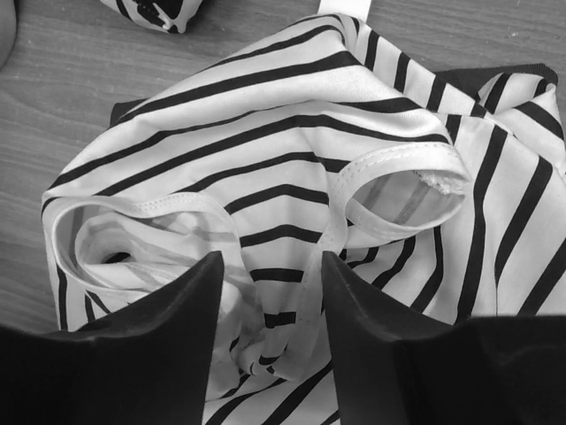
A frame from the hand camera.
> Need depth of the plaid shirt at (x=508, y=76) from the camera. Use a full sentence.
In this image, the depth of the plaid shirt at (x=508, y=76) is roughly 16.0 cm.
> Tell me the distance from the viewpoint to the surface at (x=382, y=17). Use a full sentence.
The surface at (x=382, y=17) has a depth from the camera of 21.4 cm.
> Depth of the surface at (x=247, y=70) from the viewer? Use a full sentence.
The depth of the surface at (x=247, y=70) is 15.9 cm.
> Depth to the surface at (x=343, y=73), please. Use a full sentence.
From where the picture was taken, the surface at (x=343, y=73) is about 14.5 cm away.
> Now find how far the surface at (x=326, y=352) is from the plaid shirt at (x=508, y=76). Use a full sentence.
Going straight from the plaid shirt at (x=508, y=76) to the surface at (x=326, y=352) covers 15.4 cm.
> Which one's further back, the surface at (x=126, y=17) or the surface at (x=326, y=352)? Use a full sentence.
Of the surface at (x=126, y=17) and the surface at (x=326, y=352), the one with the larger depth is the surface at (x=126, y=17).
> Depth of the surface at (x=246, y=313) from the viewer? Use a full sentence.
The scene depth at the surface at (x=246, y=313) is 17.1 cm.
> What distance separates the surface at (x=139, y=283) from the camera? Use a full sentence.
Looking through the camera, the surface at (x=139, y=283) is about 17.9 cm away.
